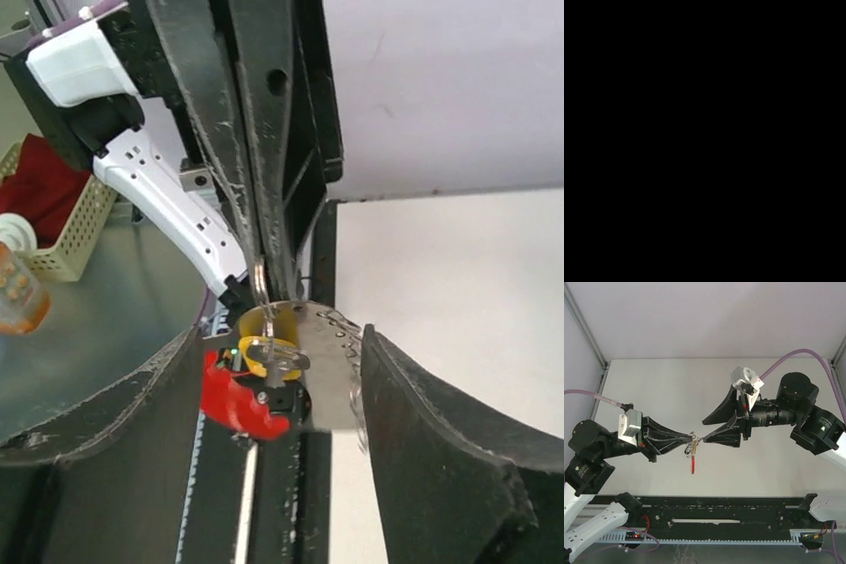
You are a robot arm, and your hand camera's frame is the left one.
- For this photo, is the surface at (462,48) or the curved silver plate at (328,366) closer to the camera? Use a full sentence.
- Between the surface at (462,48) and the curved silver plate at (328,366), the one that comes first in depth is the curved silver plate at (328,366).
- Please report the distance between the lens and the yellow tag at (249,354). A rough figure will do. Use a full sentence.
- Looking through the camera, the yellow tag at (249,354) is about 18 cm away.
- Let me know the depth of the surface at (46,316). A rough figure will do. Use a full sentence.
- The distance from the camera to the surface at (46,316) is 75 cm.
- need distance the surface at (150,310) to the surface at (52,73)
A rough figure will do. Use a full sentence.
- The vector from the surface at (150,310) to the surface at (52,73) has a length of 36 cm.
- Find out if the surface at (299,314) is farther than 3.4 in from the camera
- yep
